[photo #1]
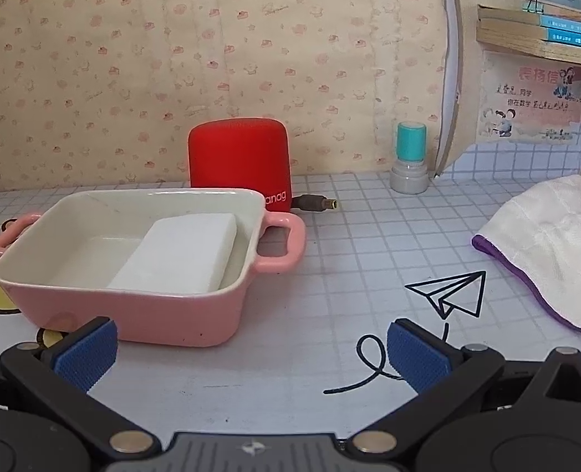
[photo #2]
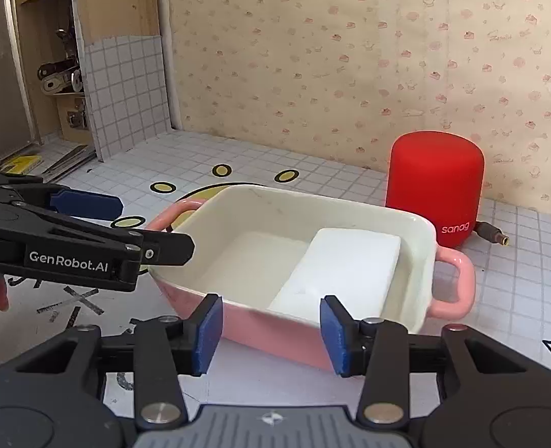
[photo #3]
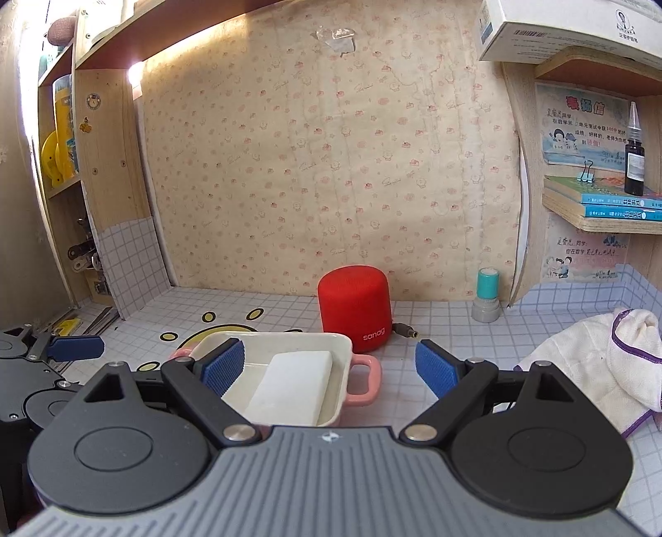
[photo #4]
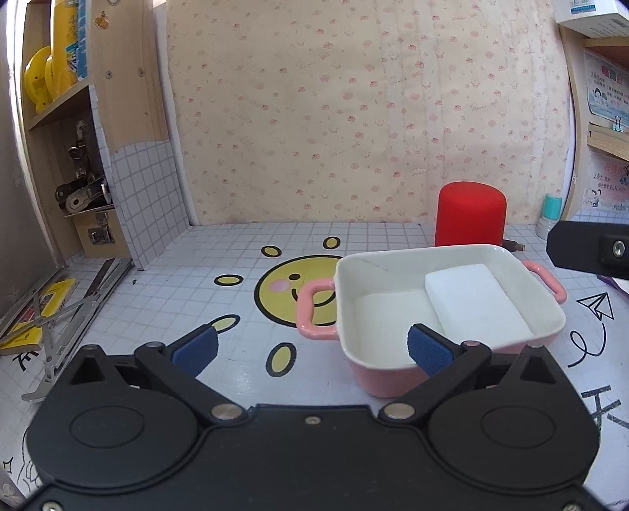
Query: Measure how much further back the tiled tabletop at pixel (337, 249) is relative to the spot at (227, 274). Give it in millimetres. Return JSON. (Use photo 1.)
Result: {"result_mm": 63}
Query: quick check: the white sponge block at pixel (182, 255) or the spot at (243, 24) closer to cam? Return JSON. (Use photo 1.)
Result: {"result": "white sponge block at pixel (182, 255)"}
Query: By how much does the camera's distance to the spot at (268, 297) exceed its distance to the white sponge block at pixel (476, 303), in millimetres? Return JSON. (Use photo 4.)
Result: {"result_mm": 80}
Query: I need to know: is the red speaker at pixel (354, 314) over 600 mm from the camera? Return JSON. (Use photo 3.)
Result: {"result": false}
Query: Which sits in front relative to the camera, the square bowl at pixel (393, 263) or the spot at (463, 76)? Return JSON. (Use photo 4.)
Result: {"result": "square bowl at pixel (393, 263)"}
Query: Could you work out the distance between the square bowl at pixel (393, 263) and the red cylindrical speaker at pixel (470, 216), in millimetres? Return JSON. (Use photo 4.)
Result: {"result_mm": 94}
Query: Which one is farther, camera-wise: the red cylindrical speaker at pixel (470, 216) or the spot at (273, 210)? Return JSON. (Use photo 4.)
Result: {"result": "spot at (273, 210)"}
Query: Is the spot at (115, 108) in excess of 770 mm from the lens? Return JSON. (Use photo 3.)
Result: {"result": false}
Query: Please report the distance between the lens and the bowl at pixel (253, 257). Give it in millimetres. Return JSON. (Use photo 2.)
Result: {"result_mm": 271}
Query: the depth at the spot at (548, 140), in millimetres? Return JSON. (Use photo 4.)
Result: {"result_mm": 280}
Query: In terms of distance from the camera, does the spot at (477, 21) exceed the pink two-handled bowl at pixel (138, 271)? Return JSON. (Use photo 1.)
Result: {"result": true}
